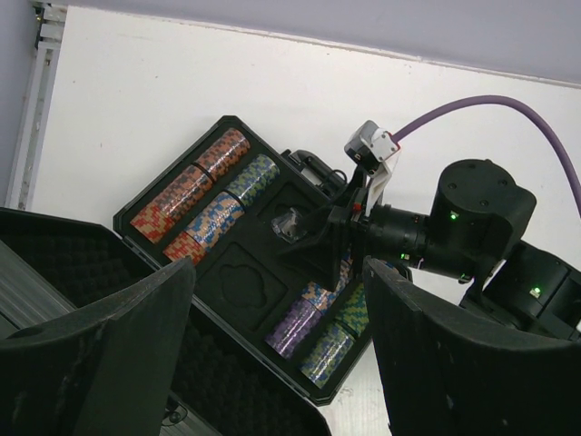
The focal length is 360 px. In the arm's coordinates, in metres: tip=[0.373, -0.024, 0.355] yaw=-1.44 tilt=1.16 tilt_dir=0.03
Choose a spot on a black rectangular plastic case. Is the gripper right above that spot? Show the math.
Black rectangular plastic case: pixel (247, 290)
Spot straight below the gripper: (230, 304)
Gap right in the picture ≈ 0.019 m
Gap up in the picture ≈ 0.018 m
Picture right, in the arm's axes = (cos(yaw), sin(yaw)) = (cos(-1.44), sin(-1.44)) = (0.130, -0.991)
Picture up, in the arm's axes = (-sin(yaw), cos(yaw)) = (0.991, 0.130)
Move = gap right · picture right + gap up · picture up = 0.019 · (0.130, -0.991) + 0.018 · (0.991, 0.130) = (0.020, -0.016) m
New position = tip + move = (0.373, -0.024) + (0.020, -0.016) = (0.393, -0.040) m
Length of the move = √(0.020² + (-0.016)²) = 0.026 m
Lined up (within 0.02 m)? 0.026 ≥ 0.02, so no
